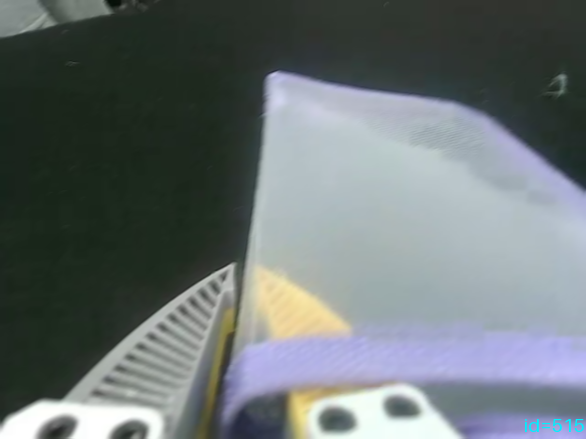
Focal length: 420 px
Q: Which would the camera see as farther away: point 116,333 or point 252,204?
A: Point 252,204 is the farther one.
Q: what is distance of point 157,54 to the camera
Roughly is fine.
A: The depth is 292 millimeters.
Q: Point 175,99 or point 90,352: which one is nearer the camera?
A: Point 90,352 is closer to the camera.
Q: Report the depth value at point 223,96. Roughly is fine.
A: About 274 millimeters.
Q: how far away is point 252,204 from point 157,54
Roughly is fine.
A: roughly 141 millimeters
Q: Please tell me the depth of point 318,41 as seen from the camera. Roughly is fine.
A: 308 millimeters, roughly.
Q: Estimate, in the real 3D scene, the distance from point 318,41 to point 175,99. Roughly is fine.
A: Approximately 115 millimeters.
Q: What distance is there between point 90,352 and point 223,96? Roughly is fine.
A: 171 millimeters or so.
